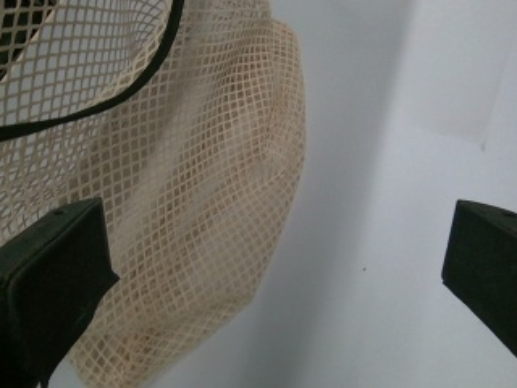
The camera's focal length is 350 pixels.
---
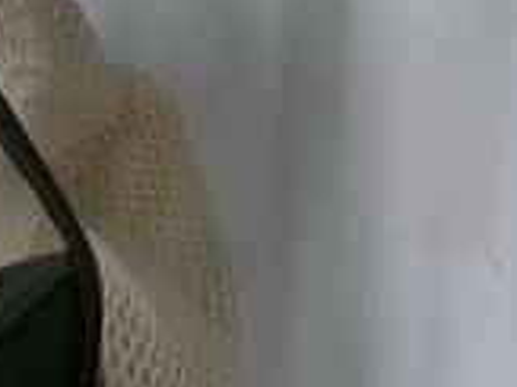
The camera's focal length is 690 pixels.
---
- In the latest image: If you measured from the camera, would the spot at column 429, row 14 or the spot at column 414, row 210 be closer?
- In the depth comparison of the spot at column 429, row 14 and the spot at column 414, row 210, the closer one is the spot at column 414, row 210.
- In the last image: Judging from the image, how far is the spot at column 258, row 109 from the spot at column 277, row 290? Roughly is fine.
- The vector from the spot at column 258, row 109 to the spot at column 277, row 290 has a length of 3 inches.
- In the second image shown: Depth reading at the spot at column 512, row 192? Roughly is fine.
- The spot at column 512, row 192 lies at roughly 10 inches from the camera.
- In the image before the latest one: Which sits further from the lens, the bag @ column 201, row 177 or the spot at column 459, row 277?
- Depth comparison of the spot at column 459, row 277 and the bag @ column 201, row 177: the farther is the bag @ column 201, row 177.
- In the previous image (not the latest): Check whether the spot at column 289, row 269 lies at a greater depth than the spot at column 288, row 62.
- No.
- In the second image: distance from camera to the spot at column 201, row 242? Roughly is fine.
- From the look of it, the spot at column 201, row 242 is 11 inches from the camera.
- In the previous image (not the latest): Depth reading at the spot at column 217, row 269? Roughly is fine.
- The depth of the spot at column 217, row 269 is 9 inches.
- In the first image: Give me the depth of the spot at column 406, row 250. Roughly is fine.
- The spot at column 406, row 250 is at a depth of 8 inches.
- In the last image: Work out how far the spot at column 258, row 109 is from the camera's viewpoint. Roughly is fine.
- The camera is separated from the spot at column 258, row 109 by 12 inches.
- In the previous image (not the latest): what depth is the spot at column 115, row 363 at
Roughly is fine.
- The z-distance from the camera to the spot at column 115, row 363 is 8 inches.
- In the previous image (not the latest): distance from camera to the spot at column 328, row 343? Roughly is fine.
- The spot at column 328, row 343 lies at roughly 8 inches from the camera.
